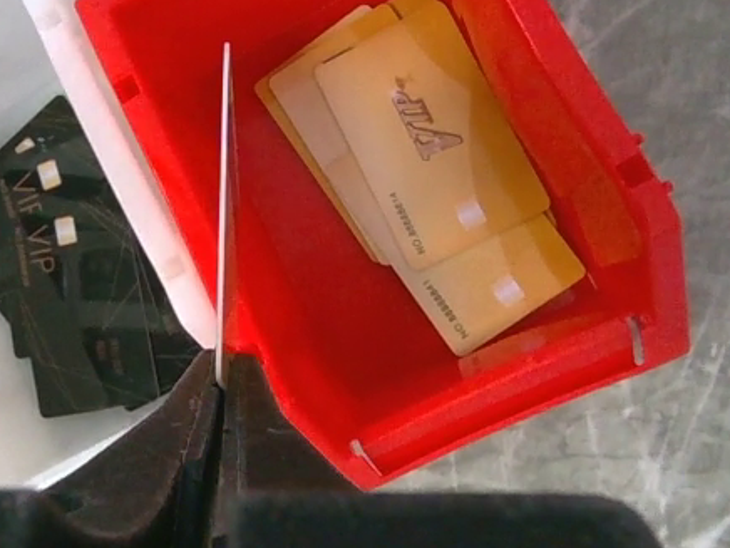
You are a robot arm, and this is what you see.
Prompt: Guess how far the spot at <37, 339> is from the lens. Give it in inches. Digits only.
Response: 11.3

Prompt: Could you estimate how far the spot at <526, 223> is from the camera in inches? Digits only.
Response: 10.6

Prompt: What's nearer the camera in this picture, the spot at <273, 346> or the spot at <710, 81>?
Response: spot at <273, 346>

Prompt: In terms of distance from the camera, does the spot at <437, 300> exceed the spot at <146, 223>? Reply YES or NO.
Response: YES

